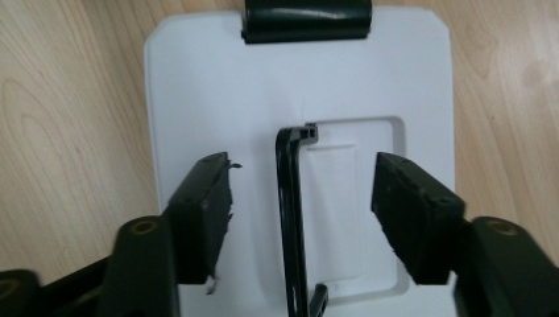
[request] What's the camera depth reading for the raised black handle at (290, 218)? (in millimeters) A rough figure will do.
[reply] 125 mm.
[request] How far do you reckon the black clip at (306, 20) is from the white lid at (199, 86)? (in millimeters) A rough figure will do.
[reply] 65 mm.
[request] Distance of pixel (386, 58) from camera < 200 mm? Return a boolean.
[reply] True
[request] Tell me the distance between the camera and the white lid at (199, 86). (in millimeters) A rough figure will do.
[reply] 150 mm.
